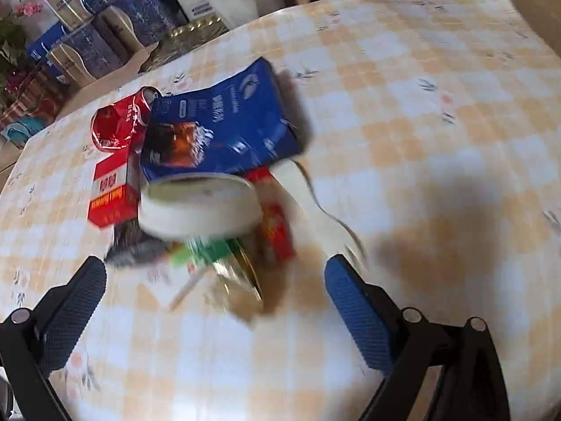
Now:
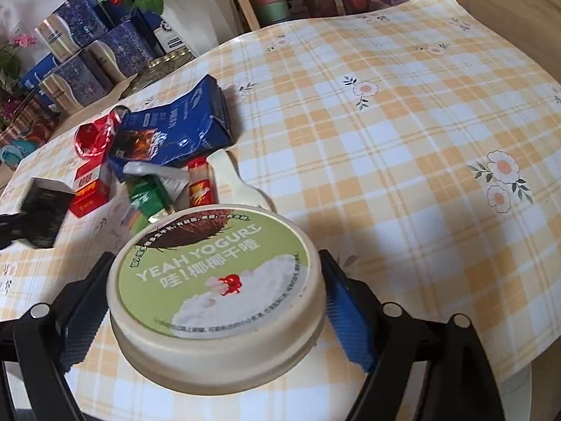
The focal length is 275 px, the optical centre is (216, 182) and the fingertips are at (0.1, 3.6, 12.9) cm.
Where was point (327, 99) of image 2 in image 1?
[406, 105]
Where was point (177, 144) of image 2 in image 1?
[230, 149]
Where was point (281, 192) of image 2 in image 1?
[369, 230]
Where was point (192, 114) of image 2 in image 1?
[245, 107]
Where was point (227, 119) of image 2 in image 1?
[290, 118]
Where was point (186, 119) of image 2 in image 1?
[238, 113]
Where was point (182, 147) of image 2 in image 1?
[240, 155]
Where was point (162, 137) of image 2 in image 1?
[207, 135]
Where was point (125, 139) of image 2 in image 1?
[158, 135]
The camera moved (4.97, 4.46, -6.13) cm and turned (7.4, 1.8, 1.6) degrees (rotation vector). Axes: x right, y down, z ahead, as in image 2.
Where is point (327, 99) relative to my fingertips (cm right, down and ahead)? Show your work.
In image 1: (406, 105)
Lens distortion: too large to triangulate
Depth by eye ≈ 28.7 cm
Right of the camera ≈ 12.8 cm
Down from the camera ≈ -9.6 cm
From the fingertips = (right, down, depth) - fingertips = (12.8, -9.6, 28.7) - (0.1, 3.6, 12.9) = (12.7, -13.2, 15.8) cm
Would the fingertips close on that exact spot? no
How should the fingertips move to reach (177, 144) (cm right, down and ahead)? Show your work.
In image 1: (230, 149)
Lens distortion: small
Corrected for the turn = (230, 149) rotated by (-7.4, -1.8, -1.6) degrees = (221, 184)
Disparity in x = 221 - 177 = 44 px
Pixels from centre = 221 - 216 = 5 px
Depth = (focal length × move right - pixels from centre × move ahead) / disparity = (275 × 4.97 - 5 × (-6.13)) / 44 = (1366.75 - (-30.65)) / 44 = 1397.4 / 44 = 31.8 cm
Right of the camera = (x - centre x) × depth / focal length = (177 - 216) × 31.8 / 275 = -4.5 cm
Down from the camera = (y - centre y) × depth / focal length = (144 - 182) × 31.8 / 275 = -4.4 cm
From the fingertips = (right, down, depth) - fingertips = (-4.5, -4.4, 31.8) - (0.1, 3.6, 12.9) = (-4.6, -8.0, 18.9) cm
Would the fingertips close on that exact spot? no
